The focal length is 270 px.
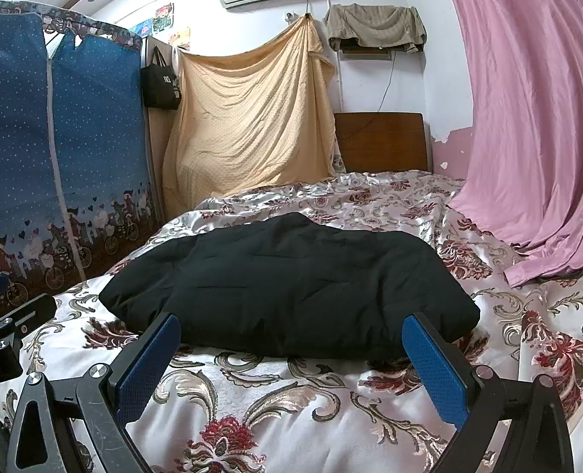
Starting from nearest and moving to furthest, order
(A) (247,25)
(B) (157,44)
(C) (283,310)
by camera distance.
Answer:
(C) (283,310) → (B) (157,44) → (A) (247,25)

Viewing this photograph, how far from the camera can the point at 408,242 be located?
0.405m

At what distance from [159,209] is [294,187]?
0.873 meters

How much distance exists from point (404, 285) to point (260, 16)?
2.473 m

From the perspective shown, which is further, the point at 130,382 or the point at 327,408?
the point at 327,408

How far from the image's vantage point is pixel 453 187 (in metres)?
1.106

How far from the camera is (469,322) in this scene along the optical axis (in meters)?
0.233

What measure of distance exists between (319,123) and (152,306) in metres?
1.828

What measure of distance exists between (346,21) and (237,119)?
3.898ft

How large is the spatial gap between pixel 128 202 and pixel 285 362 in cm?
126.4

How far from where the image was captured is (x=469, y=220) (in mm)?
708

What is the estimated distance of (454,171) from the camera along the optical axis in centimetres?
150.2

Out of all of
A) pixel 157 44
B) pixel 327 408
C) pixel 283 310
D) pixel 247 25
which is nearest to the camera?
pixel 327 408

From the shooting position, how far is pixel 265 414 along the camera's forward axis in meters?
0.161

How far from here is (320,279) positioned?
1.024 ft

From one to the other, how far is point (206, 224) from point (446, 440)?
2.856 ft

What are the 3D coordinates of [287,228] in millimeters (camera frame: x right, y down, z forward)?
(-7, -14, 448)

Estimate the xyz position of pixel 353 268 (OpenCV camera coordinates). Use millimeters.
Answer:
(80, 42, 335)

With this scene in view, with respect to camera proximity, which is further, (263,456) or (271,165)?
(271,165)

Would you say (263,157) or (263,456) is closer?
(263,456)

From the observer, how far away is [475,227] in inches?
26.23

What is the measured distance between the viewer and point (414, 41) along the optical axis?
58.02 inches

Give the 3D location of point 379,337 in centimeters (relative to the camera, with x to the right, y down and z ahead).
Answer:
(9.3, 10.7, 25.8)
